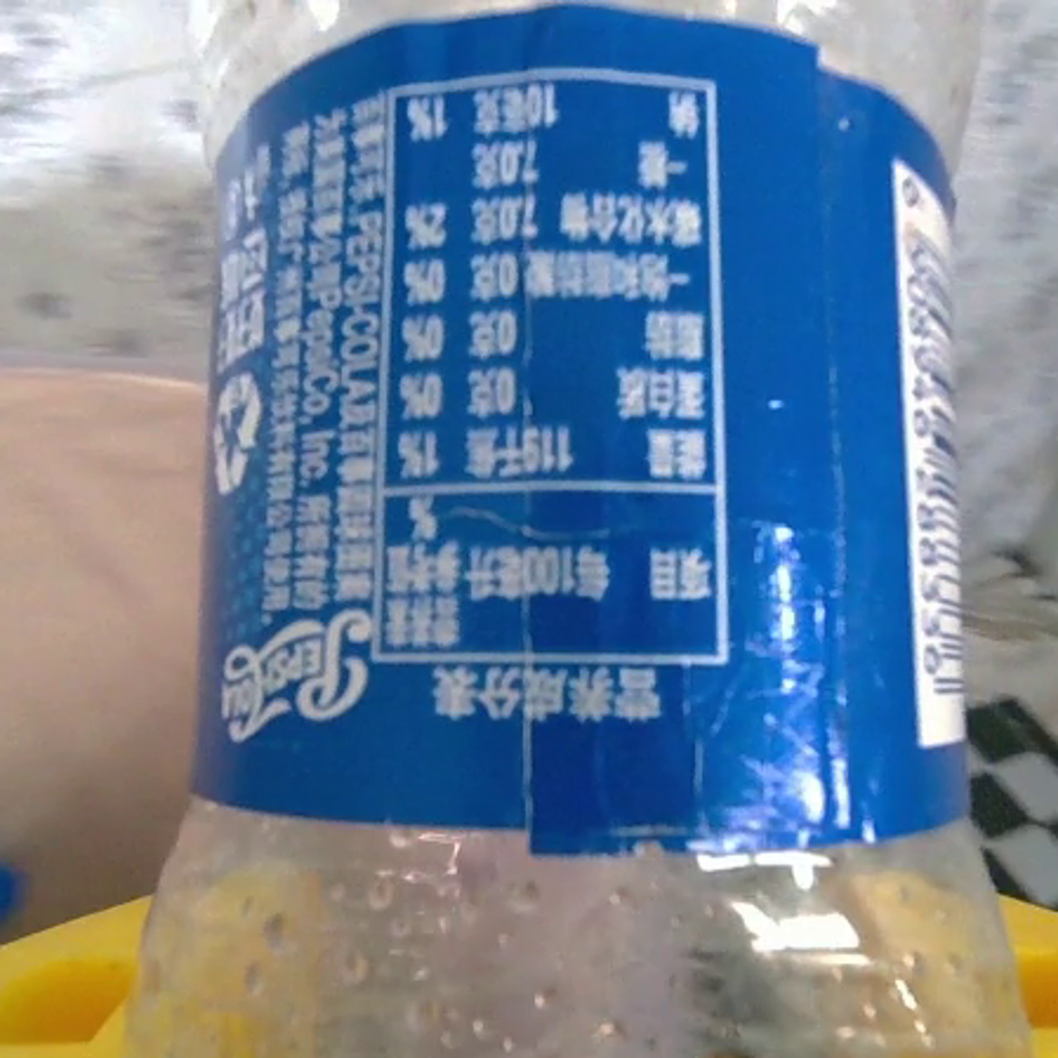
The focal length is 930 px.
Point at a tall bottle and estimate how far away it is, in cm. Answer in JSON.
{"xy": [576, 835], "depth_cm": 5.4}
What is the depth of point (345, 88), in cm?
6.1
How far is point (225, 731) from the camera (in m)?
0.063
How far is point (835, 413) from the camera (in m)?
0.061
